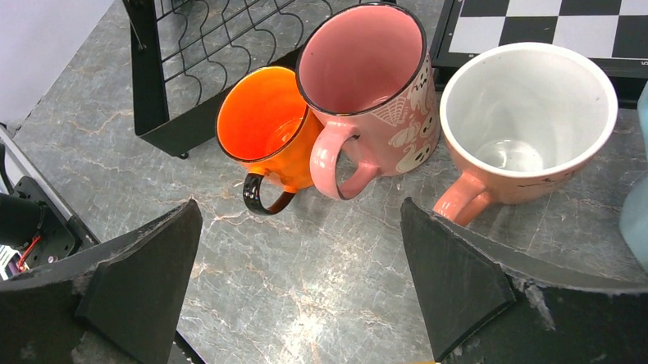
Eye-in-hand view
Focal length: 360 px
The gripper is over the cream mug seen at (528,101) and must go to the light blue cup. Which way across the image should it move, right or left?

Right.

Hit the light blue cup from its right side, as seen in the image: would it move toward the picture's middle?

Yes.

With y measured downward from the top of the image, whose center has the lower y number, the light blue cup or the cream mug?

The cream mug.

